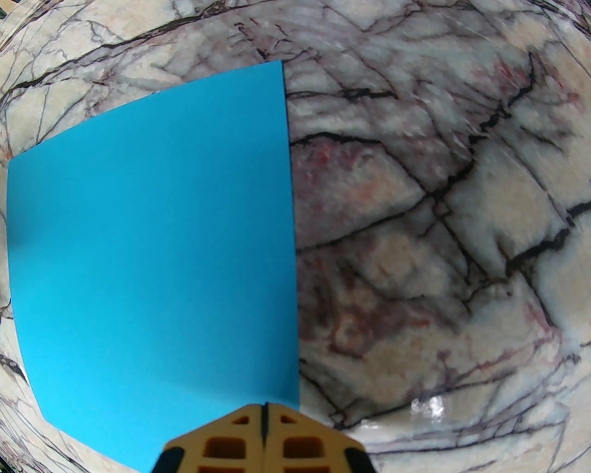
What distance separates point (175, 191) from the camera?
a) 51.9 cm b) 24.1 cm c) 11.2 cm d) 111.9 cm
c
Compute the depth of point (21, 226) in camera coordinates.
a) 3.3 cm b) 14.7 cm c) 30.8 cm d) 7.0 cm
b
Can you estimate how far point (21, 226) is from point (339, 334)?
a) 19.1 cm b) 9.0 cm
a
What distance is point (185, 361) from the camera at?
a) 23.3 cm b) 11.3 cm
b
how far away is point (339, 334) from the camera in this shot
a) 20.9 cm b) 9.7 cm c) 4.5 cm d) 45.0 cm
b
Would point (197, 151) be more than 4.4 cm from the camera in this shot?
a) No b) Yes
b
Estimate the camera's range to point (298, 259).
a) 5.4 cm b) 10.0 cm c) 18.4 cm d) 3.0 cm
b
